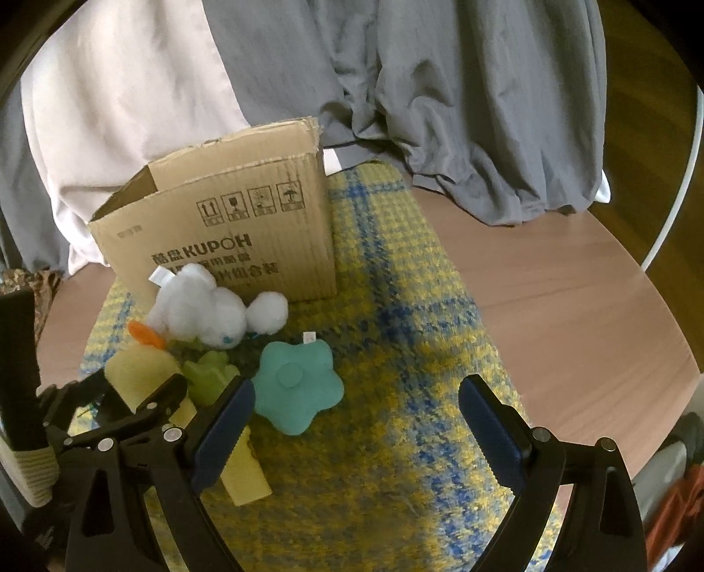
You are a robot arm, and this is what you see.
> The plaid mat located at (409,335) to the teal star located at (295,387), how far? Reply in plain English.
~0.112 metres
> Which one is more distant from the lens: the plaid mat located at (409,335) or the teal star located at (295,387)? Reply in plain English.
The plaid mat sits farther back.
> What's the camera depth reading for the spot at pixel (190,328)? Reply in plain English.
The depth is 0.178 metres.
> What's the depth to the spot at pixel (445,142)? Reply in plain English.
0.377 metres or so.
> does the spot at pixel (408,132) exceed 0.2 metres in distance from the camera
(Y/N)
Y.
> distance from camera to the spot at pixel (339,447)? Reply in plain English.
I'd estimate 0.184 metres.
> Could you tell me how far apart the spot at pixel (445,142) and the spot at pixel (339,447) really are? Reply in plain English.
Roughly 0.450 metres in a straight line.
